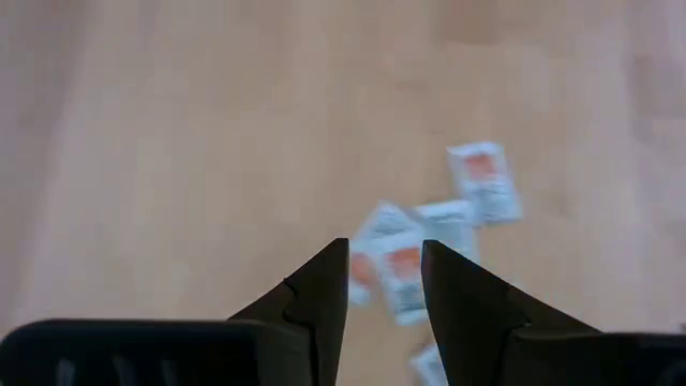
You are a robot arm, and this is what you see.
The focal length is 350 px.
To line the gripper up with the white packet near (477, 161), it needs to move seventy-six millimetres right.
